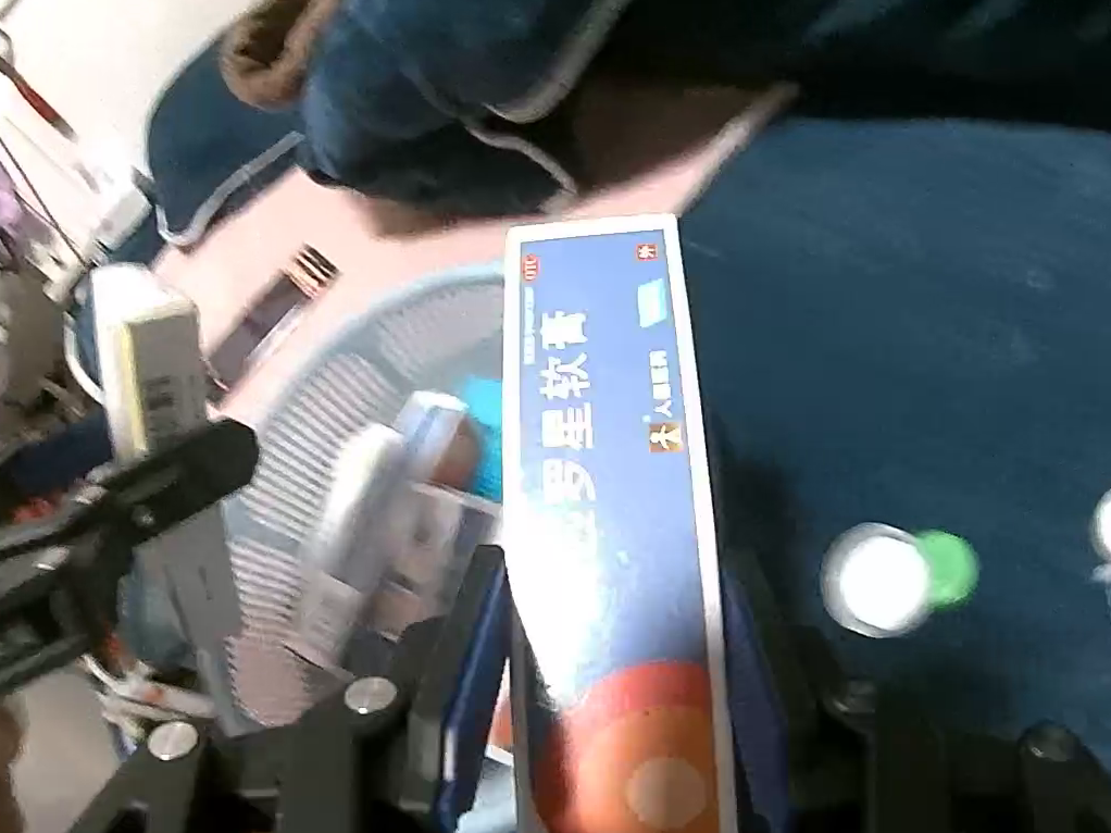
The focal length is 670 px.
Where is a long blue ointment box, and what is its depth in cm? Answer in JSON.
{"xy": [615, 545], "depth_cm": 11.9}
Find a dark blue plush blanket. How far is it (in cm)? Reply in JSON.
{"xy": [1105, 327], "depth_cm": 24.9}
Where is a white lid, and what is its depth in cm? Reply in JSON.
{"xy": [876, 583], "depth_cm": 23.5}
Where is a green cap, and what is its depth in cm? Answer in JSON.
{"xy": [947, 567], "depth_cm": 22.5}
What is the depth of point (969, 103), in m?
0.334
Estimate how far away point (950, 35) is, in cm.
28.5
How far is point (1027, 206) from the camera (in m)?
0.299
